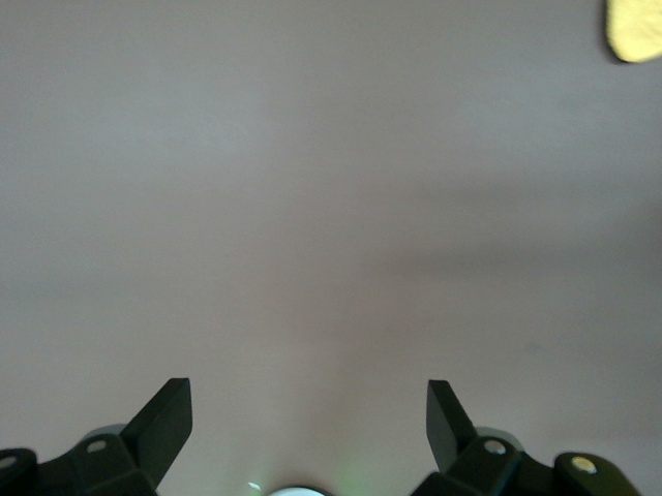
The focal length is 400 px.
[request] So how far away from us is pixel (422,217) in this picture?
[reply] 576 mm
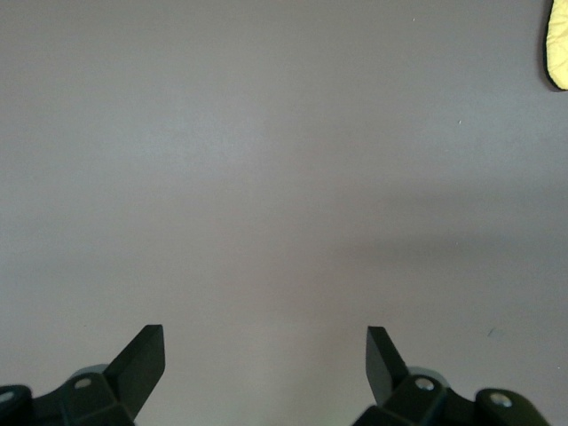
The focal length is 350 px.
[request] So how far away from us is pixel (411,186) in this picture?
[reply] 586 mm
